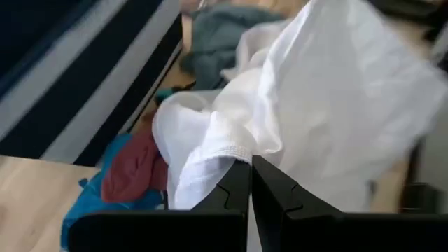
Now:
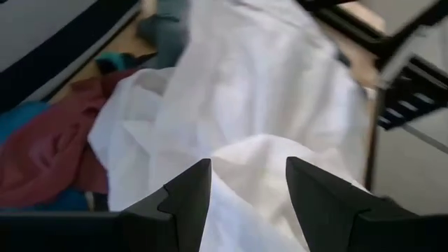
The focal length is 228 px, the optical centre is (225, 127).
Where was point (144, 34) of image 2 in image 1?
[186, 67]
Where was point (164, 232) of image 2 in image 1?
on the gripper
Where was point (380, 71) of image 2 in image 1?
[429, 45]
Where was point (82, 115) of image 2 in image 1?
[148, 140]
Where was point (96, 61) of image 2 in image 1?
[155, 96]
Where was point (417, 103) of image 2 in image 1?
out of view
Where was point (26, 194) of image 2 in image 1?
[126, 194]
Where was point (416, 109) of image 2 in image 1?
out of view
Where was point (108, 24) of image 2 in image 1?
[159, 69]
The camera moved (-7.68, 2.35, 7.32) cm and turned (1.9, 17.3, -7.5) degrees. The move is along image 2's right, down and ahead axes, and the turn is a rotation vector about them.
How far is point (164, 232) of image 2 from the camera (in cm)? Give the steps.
Match in image 1: it moves with the camera, so can't triangulate
Depth by eye ≈ 5.2 cm
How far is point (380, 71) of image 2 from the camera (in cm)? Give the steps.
Match in image 1: (429, 45)
Lens distortion: small
With the camera's turn undone = (429, 45) rotated by (-1.9, -17.3, 7.5) degrees = (334, 86)
Disparity in x = 334 - 380 = -46 px
Pixels from centre = 334 - 225 = 109 px
Depth = (focal length * move right - pixels from centre * move ahead) / disparity = (228 * (-7.68) - 109 * 7.32) / (-46) = (-1751.04 - 797.88) / (-46) = -2548.92 / (-46) = 55.4 cm
